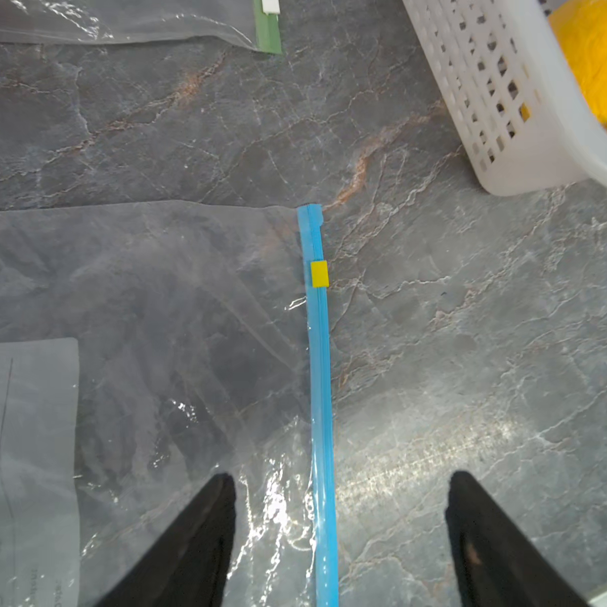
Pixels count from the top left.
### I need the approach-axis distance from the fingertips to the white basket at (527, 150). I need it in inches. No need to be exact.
4 in

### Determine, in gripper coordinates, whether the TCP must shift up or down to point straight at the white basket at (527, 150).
up

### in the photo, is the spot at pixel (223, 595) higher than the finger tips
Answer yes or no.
no

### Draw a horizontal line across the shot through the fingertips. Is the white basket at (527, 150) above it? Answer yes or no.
yes

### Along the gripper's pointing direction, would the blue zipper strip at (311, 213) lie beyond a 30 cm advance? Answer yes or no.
no

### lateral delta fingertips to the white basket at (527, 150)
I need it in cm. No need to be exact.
right by 9 cm

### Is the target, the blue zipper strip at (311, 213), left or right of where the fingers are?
left

